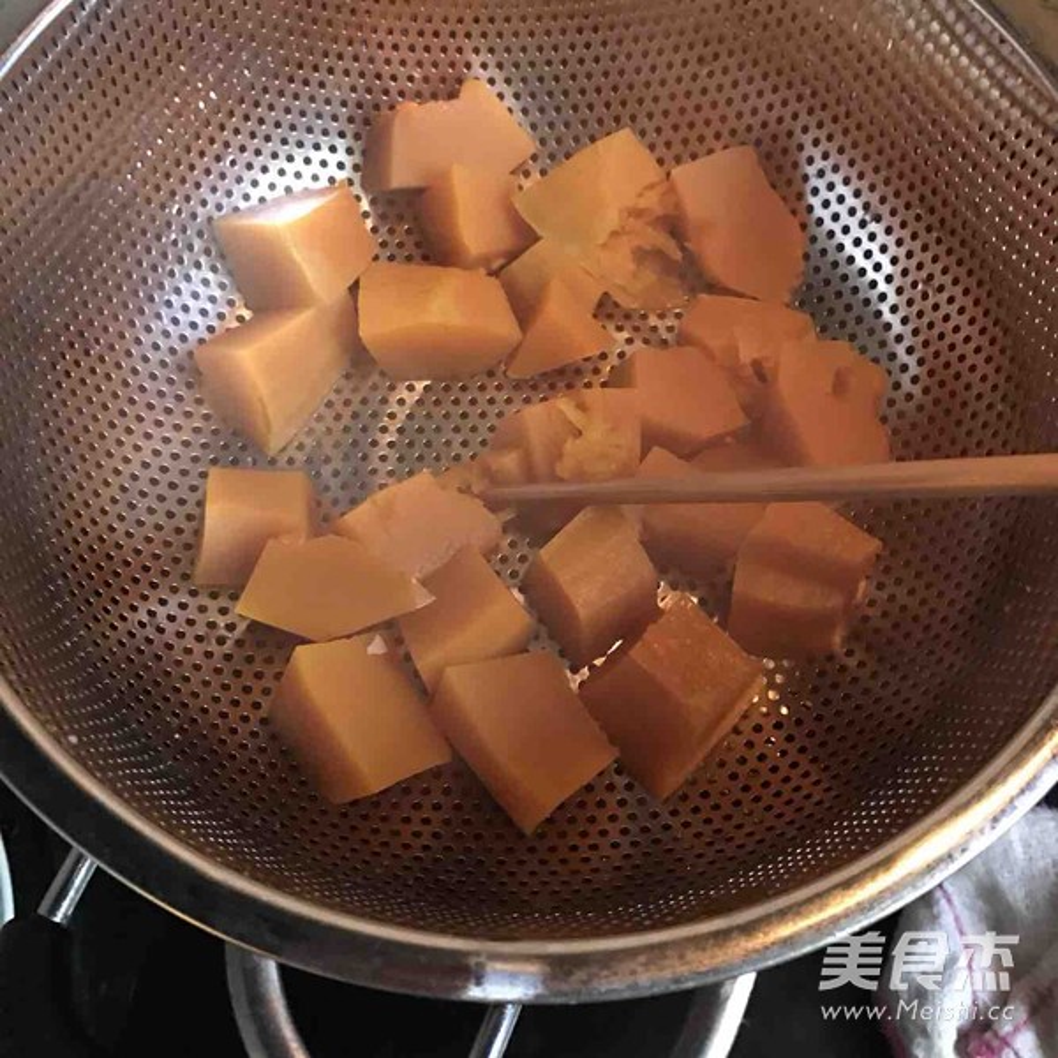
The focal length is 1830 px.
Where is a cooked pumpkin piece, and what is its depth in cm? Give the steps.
Location: (672, 695)
Edge pixels: (626, 767), (715, 625)
Apparent size = √((715 - 626)² + (767 - 625)²) = 168 px
Physical size ≈ 3.6 cm
Distance = focal length × physical size / apparent size = 1830 × 3.6 / 168 = 39.2 cm
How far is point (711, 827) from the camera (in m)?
0.39
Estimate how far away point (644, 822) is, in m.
0.40
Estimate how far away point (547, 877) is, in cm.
38.3
